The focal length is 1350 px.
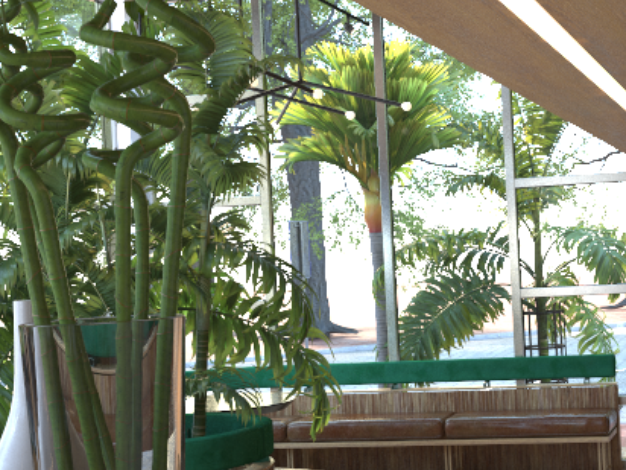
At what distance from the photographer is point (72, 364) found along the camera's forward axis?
1.62 meters

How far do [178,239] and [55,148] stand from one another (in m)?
0.29

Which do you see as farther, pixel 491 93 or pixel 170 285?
pixel 491 93

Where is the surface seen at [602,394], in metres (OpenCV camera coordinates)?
(2.08, 1.15, 9.55)

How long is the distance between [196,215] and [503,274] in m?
3.86

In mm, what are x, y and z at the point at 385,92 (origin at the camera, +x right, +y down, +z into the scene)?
(549, -1084, 10256)

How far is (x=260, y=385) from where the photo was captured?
10382 mm

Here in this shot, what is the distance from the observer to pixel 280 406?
8.55 meters

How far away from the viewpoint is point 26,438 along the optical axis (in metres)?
1.80

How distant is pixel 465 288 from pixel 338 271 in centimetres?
101

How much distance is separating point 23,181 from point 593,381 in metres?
8.56

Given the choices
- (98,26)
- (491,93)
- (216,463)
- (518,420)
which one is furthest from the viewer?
(491,93)

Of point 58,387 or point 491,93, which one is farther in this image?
point 491,93

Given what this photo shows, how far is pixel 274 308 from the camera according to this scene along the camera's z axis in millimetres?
6781

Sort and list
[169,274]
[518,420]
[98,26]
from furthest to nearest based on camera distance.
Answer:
[518,420] → [169,274] → [98,26]

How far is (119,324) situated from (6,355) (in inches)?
200

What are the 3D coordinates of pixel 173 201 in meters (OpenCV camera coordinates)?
(-0.17, -0.04, 1.72)

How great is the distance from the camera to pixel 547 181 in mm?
9803

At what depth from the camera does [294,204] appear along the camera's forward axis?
414 inches

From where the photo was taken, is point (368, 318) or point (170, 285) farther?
point (368, 318)

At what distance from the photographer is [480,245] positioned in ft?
32.9

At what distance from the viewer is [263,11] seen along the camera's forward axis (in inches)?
417

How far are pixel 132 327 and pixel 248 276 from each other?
5.07m
